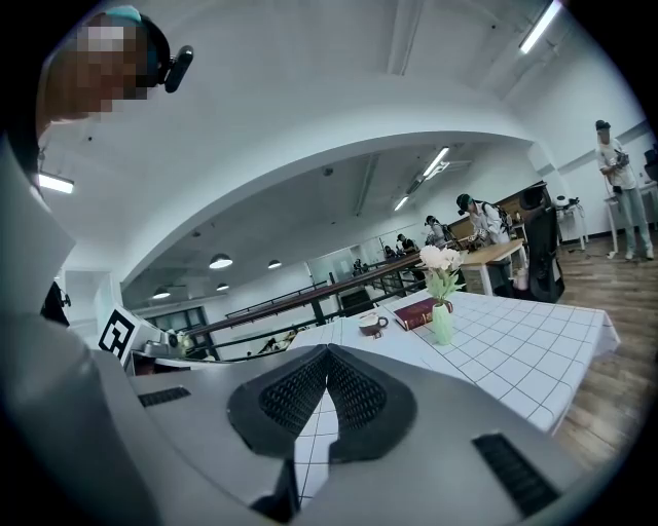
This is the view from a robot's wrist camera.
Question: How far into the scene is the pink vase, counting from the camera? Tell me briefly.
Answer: This photo doesn't show any pink vase.

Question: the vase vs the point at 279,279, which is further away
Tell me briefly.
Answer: The point at 279,279, it's more distant.

